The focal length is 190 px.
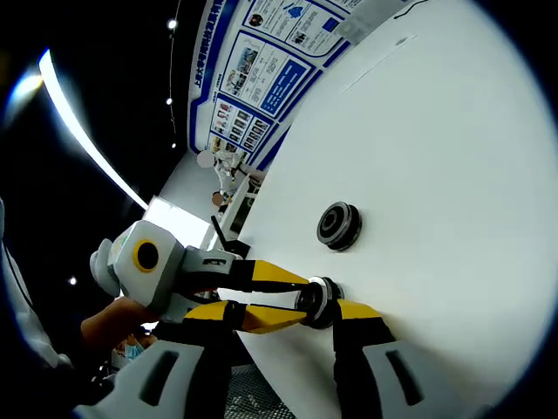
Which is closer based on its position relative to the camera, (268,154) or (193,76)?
(193,76)

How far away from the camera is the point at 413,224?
0.336 ft

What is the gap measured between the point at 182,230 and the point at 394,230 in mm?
4323

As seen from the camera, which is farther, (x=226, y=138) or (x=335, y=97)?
(x=226, y=138)

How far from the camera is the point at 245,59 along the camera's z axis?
1.717m

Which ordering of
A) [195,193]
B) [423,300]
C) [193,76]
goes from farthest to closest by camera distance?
[195,193]
[193,76]
[423,300]

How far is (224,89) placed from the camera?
2246 millimetres

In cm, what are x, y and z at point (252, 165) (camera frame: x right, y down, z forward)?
(-66.3, -110.7, 391.3)

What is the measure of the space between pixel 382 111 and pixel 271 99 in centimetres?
260.8

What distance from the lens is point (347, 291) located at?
0.130 meters

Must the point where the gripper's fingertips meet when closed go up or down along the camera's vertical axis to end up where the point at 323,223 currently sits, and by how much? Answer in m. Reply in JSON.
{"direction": "up", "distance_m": 0.054}

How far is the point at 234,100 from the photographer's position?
2.439 metres

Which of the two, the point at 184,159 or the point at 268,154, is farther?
the point at 184,159

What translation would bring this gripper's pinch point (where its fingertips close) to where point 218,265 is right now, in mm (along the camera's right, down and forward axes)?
(-63, -16, 34)

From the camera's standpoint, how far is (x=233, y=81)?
2.088 metres

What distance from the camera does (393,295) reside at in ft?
0.304

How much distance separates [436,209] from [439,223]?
0.034 ft

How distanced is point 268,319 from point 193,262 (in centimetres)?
9.4

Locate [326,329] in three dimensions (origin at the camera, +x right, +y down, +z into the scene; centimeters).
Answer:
(3.5, 9.1, 12.5)

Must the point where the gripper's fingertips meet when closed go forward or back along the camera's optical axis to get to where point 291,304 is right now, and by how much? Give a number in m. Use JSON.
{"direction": "forward", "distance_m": 0.060}

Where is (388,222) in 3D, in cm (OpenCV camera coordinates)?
(8.1, 0.5, 12.6)

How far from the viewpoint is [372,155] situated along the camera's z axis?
7.02 inches

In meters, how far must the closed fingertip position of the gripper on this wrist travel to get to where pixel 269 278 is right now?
0.025

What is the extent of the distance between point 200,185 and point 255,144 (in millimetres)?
1743

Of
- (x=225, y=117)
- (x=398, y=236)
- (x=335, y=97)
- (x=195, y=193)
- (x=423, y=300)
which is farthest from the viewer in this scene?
(x=195, y=193)

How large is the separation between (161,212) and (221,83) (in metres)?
3.048

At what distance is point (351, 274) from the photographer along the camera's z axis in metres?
0.135
